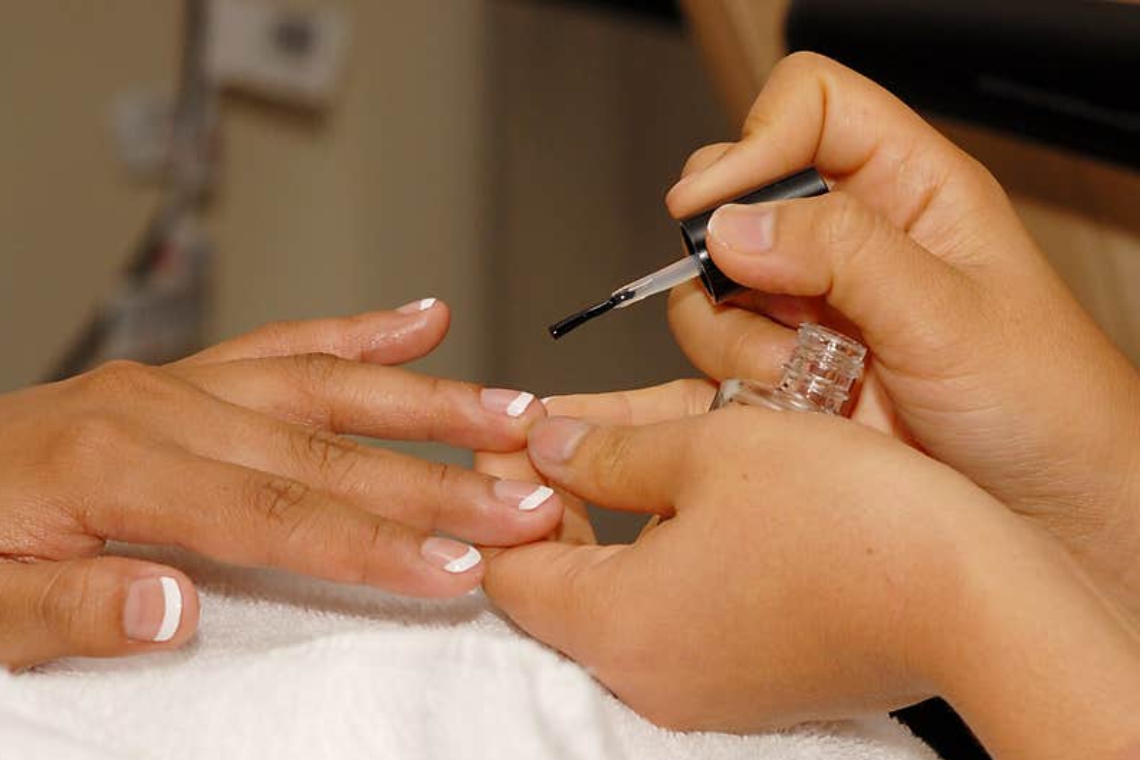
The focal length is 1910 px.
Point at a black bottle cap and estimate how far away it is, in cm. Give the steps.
Pixel: (752, 197)
Edges: (697, 266), (814, 168)
Span in pixels = √((814 − 697)² + (266 − 168)²) = 153 px
Physical span ≈ 3.0 cm
Depth = focal length × physical span ÷ span in pixels = 1910 × 3.0 ÷ 153 = 37.5 cm
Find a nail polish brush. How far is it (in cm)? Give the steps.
Pixel: (697, 255)
Edges: (554, 338), (818, 174)
Span in pixels = √((818 − 554)² + (338 − 174)²) = 311 px
Physical span ≈ 6.2 cm
Depth = focal length × physical span ÷ span in pixels = 1910 × 6.2 ÷ 311 = 38.1 cm
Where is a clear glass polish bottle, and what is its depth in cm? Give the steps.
Pixel: (805, 375)
Edges: (710, 410), (867, 351)
Span in pixels = √((867 − 710)² + (410 − 351)²) = 168 px
Physical span ≈ 3.3 cm
Depth = focal length × physical span ÷ span in pixels = 1910 × 3.3 ÷ 168 = 37.5 cm
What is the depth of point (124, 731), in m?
0.33
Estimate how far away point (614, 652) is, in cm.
34.6
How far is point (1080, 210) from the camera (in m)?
0.49
